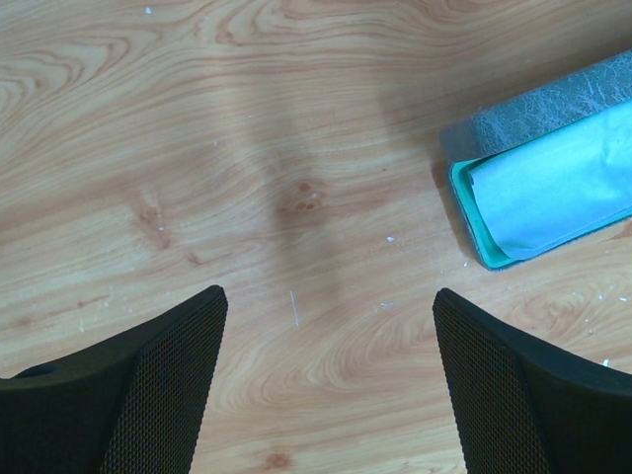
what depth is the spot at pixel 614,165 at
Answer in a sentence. From the look of it, the spot at pixel 614,165 is 23.4 cm from the camera.
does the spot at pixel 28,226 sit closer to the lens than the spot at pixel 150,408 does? Nope
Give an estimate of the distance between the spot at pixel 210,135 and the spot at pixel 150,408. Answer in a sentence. Taking depth into account, the spot at pixel 210,135 and the spot at pixel 150,408 are 18.2 cm apart.
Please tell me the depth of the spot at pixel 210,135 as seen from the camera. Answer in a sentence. Measured from the camera, the spot at pixel 210,135 is 24.4 cm away.
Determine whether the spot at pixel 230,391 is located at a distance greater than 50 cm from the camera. Nope
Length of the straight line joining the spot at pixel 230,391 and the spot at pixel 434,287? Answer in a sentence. Measured in 3D, the distance from the spot at pixel 230,391 to the spot at pixel 434,287 is 14.2 cm.
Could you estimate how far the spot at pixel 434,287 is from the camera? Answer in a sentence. In camera coordinates, the spot at pixel 434,287 has a depth of 25.4 cm.
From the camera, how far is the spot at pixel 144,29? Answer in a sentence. The scene depth at the spot at pixel 144,29 is 23.6 cm.
